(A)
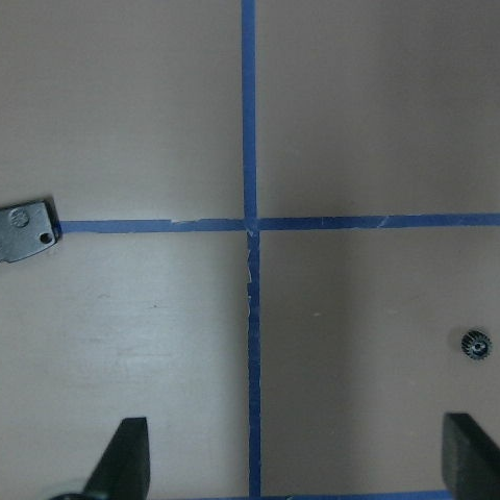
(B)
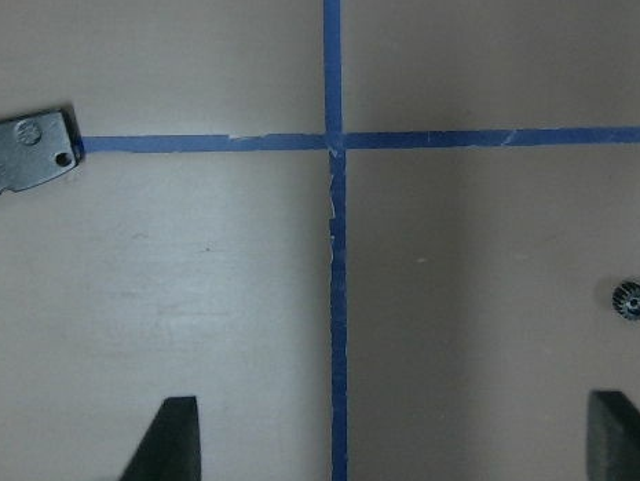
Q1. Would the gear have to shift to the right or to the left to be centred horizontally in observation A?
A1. left

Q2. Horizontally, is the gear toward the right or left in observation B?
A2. right

